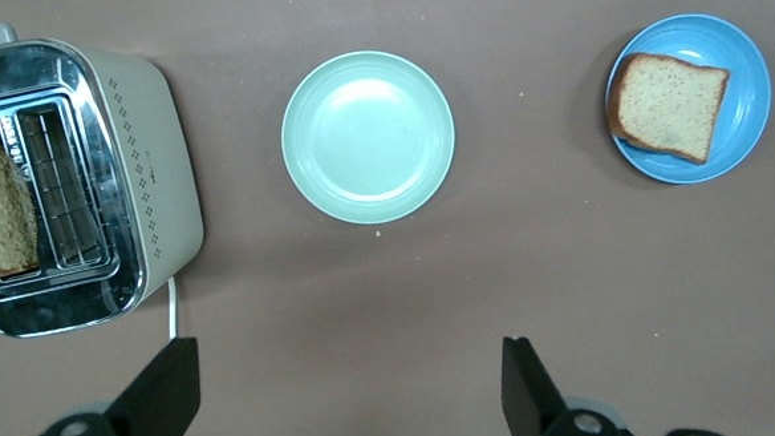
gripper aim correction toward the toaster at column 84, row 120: 9.4 inches to the left, 2.6 inches up
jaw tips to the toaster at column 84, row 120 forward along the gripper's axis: 10.4 inches
